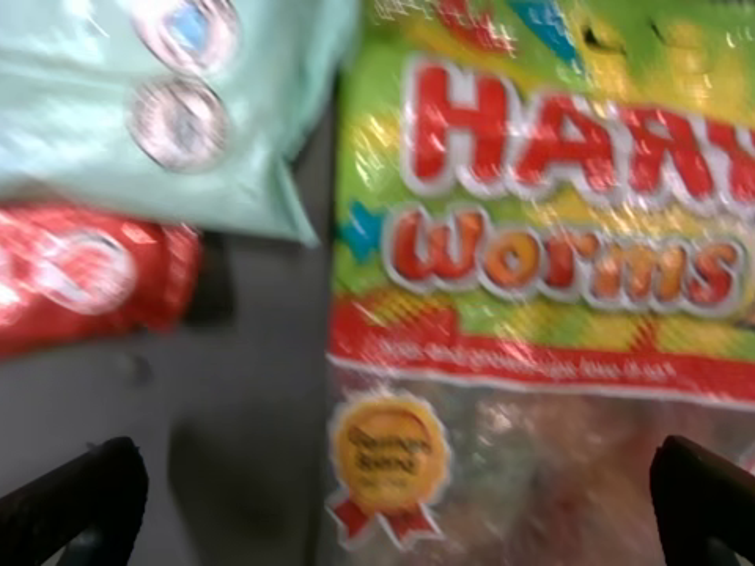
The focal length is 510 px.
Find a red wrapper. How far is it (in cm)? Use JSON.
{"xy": [24, 277], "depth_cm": 8.6}
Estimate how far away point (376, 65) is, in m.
0.102
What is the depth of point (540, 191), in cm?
11.1
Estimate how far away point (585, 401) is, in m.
0.119
